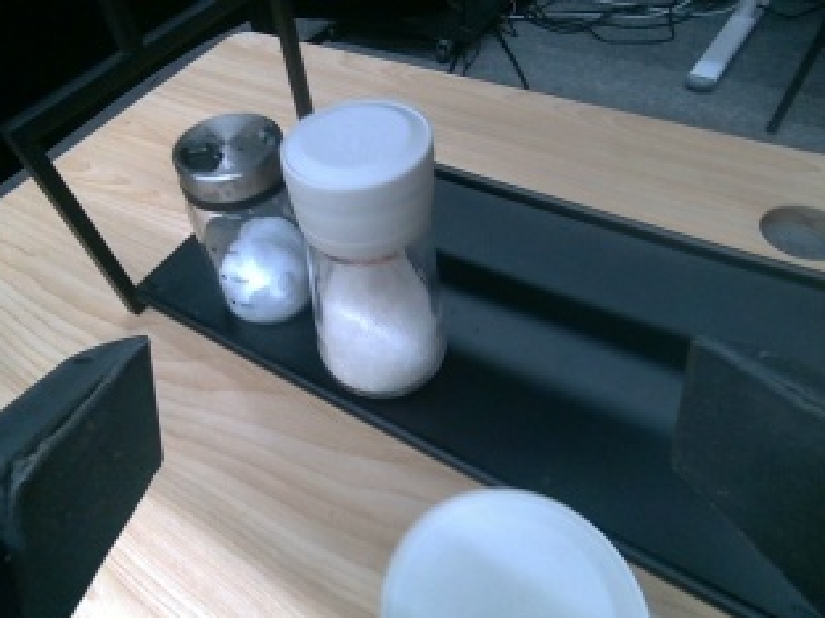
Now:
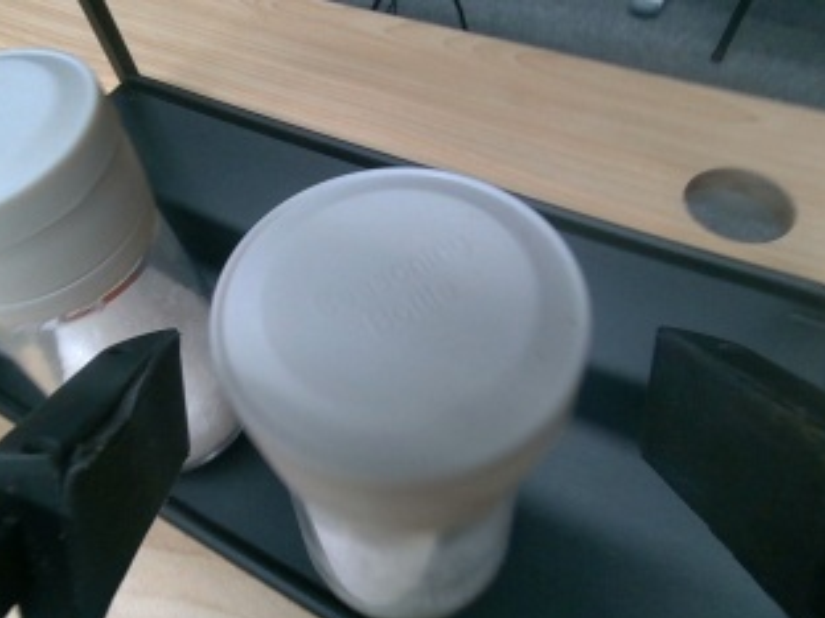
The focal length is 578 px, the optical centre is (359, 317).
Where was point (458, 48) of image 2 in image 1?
[566, 112]
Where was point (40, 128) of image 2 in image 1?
[408, 140]
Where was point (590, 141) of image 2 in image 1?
[679, 183]
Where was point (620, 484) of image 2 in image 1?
hidden
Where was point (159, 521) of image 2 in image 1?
[368, 438]
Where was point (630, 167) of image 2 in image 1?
[713, 203]
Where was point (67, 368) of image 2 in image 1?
[365, 296]
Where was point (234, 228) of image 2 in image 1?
hidden
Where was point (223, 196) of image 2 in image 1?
hidden
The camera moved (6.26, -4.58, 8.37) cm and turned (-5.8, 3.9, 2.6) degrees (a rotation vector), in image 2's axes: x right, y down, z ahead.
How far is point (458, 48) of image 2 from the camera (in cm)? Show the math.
In image 1: (566, 112)
Lens distortion: small
Without the rotation = (566, 112) rotated by (5.8, -3.9, -2.6) degrees = (519, 40)
Shift in x = 519 - 458 = 61 px
Pixels from centre = 519 - 359 = 160 px
Depth = (focal length * move right - pixels from centre * move ahead) / shift = (578 * 6.26 - 160 * 8.37) / 61 = (3618.28 - 1339.2) / 61 = 2279.08 / 61 = 37.4 cm
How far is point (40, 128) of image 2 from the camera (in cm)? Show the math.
In image 1: (408, 140)
Lens distortion: small
Without the rotation = (408, 140) rotated by (5.8, -3.9, -2.6) degrees = (360, 73)
Shift in x = 360 - 40 = 320 px
Pixels from centre = 360 - 359 = 1 px
Depth = (focal length * move right - pixels from centre * move ahead) / shift = (578 * 6.26 - 1 * 8.37) / 320 = (3618.28 - 8.37) / 320 = 3609.91 / 320 = 11.3 cm
